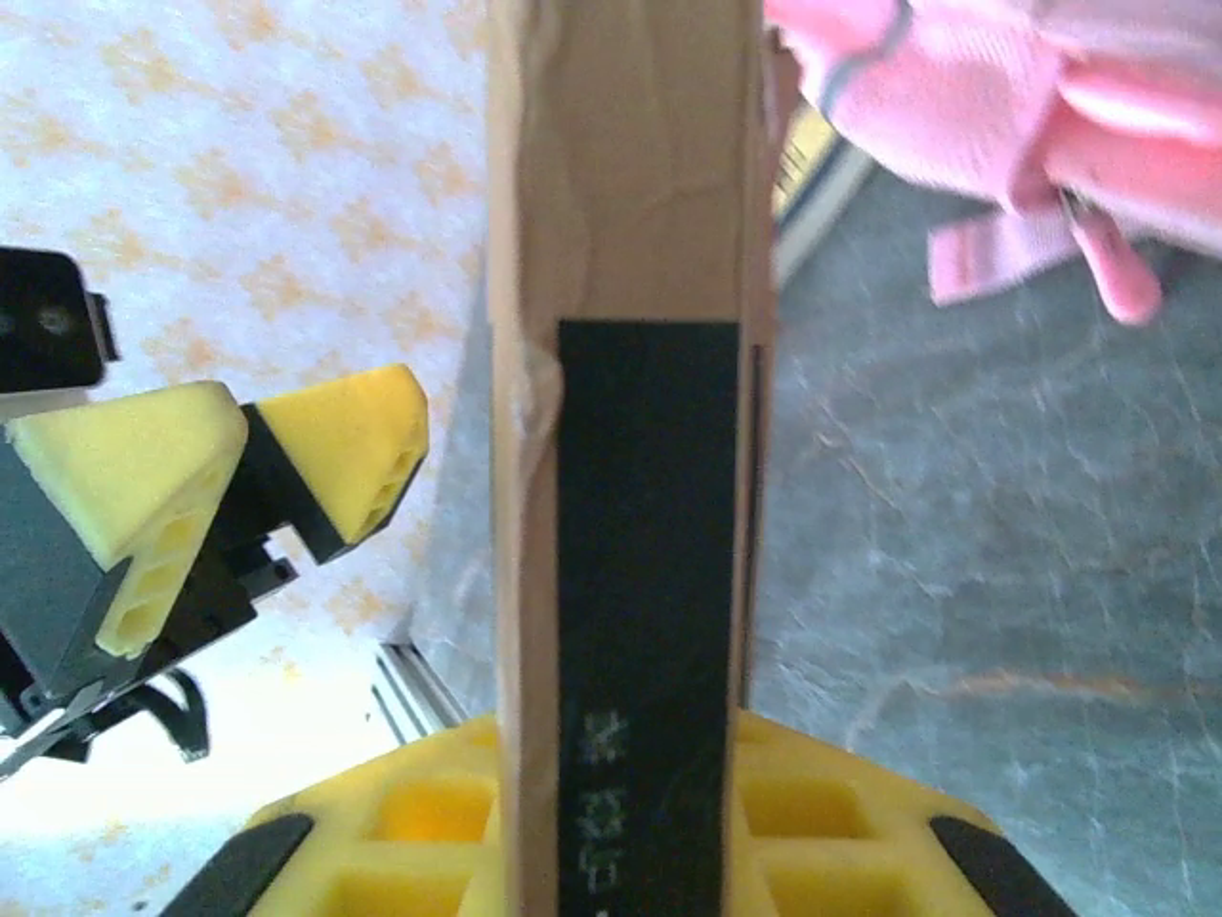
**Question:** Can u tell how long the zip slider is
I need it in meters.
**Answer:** Around 0.036 m

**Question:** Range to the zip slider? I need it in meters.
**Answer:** Around 0.196 m

